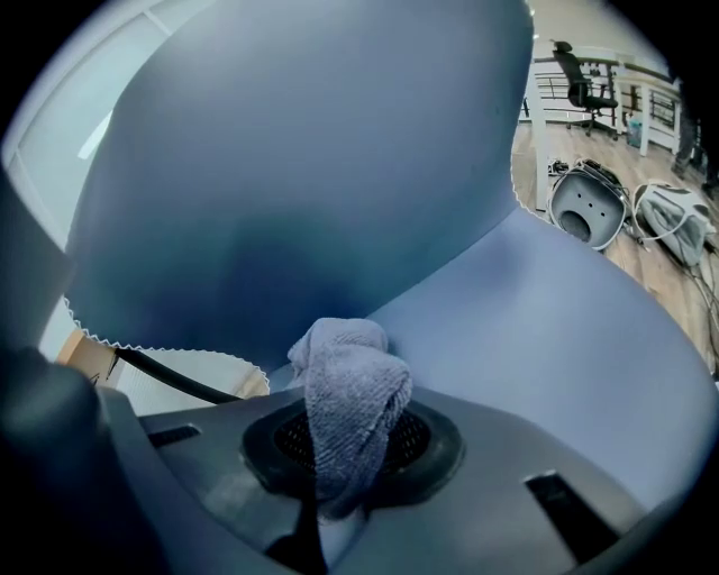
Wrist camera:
Distance from the surface at (517, 274) to the surface at (238, 192)? Roughly is fine.
A straight line from the surface at (238, 192) to the surface at (517, 274) would be 21 centimeters long.
Roughly how far is the surface at (383, 325) from the surface at (265, 178) in the actual scene? Roughly is fine.
Taking depth into account, the surface at (383, 325) and the surface at (265, 178) are 14 centimeters apart.
Need the closer of the surface at (379, 142) and the surface at (517, 274) to the camera.
When the surface at (379, 142) and the surface at (517, 274) are compared by distance to the camera, the closer is the surface at (379, 142).
Report the depth value at the surface at (383, 325). Roughly is fine.
Looking through the camera, the surface at (383, 325) is about 15 centimeters away.
Calculate the distance from the surface at (379, 142) to the surface at (494, 290). Roughly is fine.
The surface at (379, 142) and the surface at (494, 290) are 13 centimeters apart.
Which of these two is further from the camera: the surface at (494, 290), the surface at (238, 192)?
Of the pair the surface at (494, 290) and the surface at (238, 192), the one farther out is the surface at (494, 290).
depth of the surface at (300, 189)
Roughly is fine.
The camera depth at the surface at (300, 189) is 9 centimeters.
